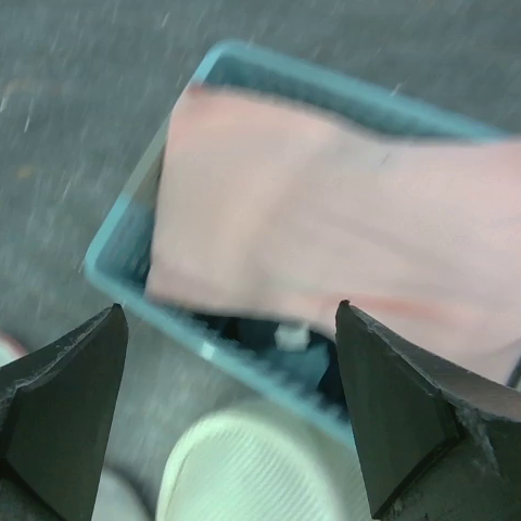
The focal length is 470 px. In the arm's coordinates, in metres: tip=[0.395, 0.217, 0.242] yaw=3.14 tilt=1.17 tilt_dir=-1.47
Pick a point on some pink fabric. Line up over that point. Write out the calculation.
Pink fabric: pixel (319, 212)
Spot straight below the gripper: (307, 360)
Gap right in the image ≈ 0.020 m
Gap up in the image ≈ 0.092 m
Image right, in the arm's axes = (cos(yaw), sin(yaw)) = (cos(3.14), sin(3.14)) = (-1.000, 0.002)
Image up, in the arm's axes = (-sin(yaw), cos(yaw)) = (-0.002, -1.000)
Move = gap right * image right + gap up * image up = 0.020 * (-1.000, 0.002) + 0.092 * (-0.002, -1.000) = (-0.020, -0.092) m
Target = tip + move = (0.395, 0.217) + (-0.020, -0.092) = (0.375, 0.125) m
Distance to move = sqrt((-0.020)^2 + (-0.092)^2) = 0.094 m
Already lined up (within 0.02 m)? 0.094 >= 0.02, so no
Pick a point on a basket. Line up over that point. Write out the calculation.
Basket: pixel (405, 122)
Spot straight below the gripper: (307, 360)
Gap right in the image ≈ 0.081 m
Gap up in the image ≈ 0.154 m
Image right, in the arm's axes = (cos(yaw), sin(yaw)) = (cos(3.14), sin(3.14)) = (-1.000, 0.002)
Image up, in the arm's axes = (-sin(yaw), cos(yaw)) = (-0.002, -1.000)
Move = gap right * image right + gap up * image up = 0.081 * (-1.000, 0.002) + 0.154 * (-0.002, -1.000) = (-0.081, -0.154) m
Target = tip + move = (0.395, 0.217) + (-0.081, -0.154) = (0.314, 0.063) m
Distance to move = sqrt((-0.081)^2 + (-0.154)^2) = 0.174 m
Already lined up (within 0.02 m)? 0.174 >= 0.02, so no
